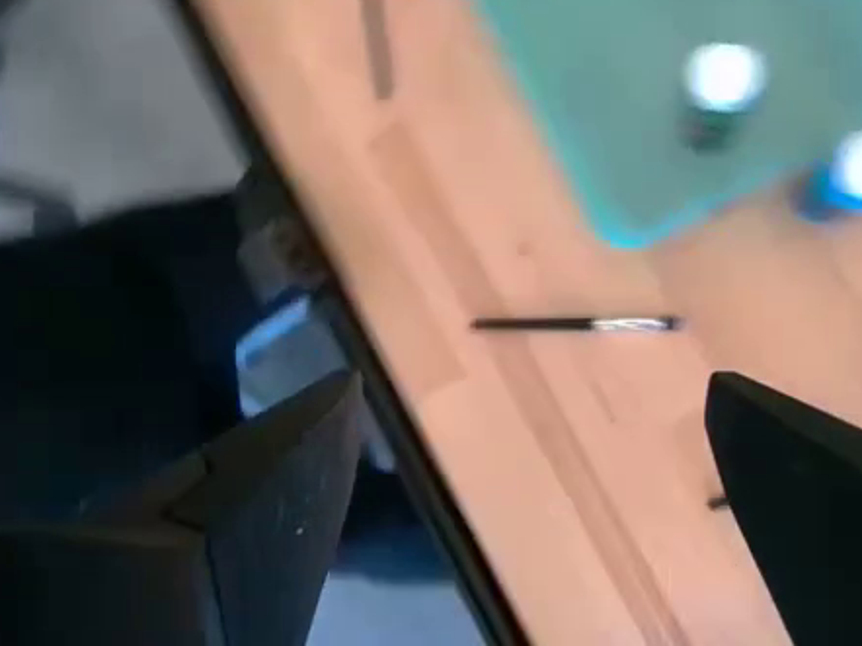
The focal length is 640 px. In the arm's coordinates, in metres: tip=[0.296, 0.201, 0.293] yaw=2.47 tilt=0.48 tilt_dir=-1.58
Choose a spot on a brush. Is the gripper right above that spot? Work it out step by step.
Brush: pixel (574, 324)
Spot straight below the gripper: (647, 323)
Gap right in the picture ≈ -0.045 m
Gap up in the picture ≈ -0.001 m
Picture right, in the arm's axes = (cos(yaw), sin(yaw)) = (cos(2.47), sin(2.47)) = (-0.783, 0.622)
Picture up, in the arm's axes = (-sin(yaw), cos(yaw)) = (-0.622, -0.783)
Move = gap right · picture right + gap up · picture up = -0.045 · (-0.783, 0.622) + (-0.001) · (-0.622, -0.783) = (0.036, -0.027) m
New position = tip + move = (0.296, 0.201) + (0.036, -0.027) = (0.332, 0.174) m
Distance to move = √(0.036² + (-0.027)²) = 0.045 m
Lined up (within 0.02 m)? 0.045 ≥ 0.02, so no
